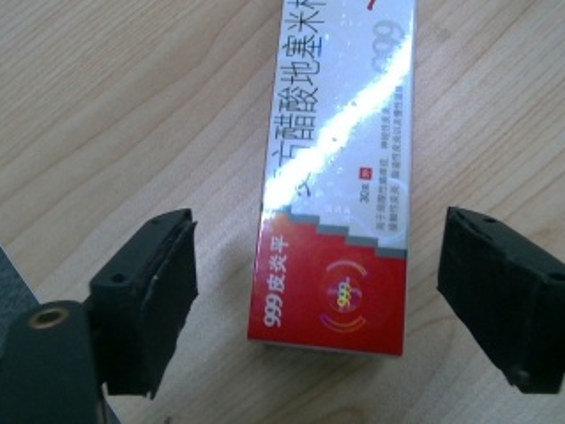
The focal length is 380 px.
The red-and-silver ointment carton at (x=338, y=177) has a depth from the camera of 10cm.
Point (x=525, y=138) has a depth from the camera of 13cm.
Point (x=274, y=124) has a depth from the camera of 11cm.
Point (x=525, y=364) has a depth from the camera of 7cm.
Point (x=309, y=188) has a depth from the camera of 10cm.
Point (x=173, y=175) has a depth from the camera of 13cm.
